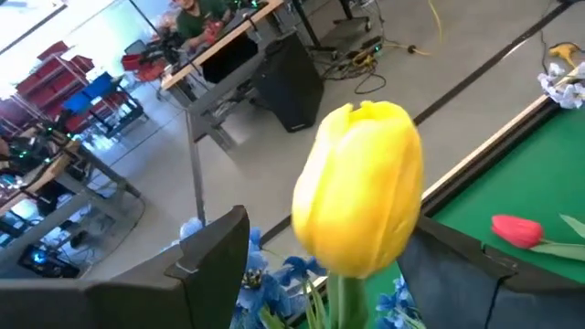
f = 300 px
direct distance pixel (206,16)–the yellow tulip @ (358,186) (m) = 3.19
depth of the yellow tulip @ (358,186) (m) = 0.07
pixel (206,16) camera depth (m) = 2.79
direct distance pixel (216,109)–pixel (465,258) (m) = 2.97
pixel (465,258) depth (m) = 0.07
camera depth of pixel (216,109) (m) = 2.86
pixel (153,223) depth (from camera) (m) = 2.62
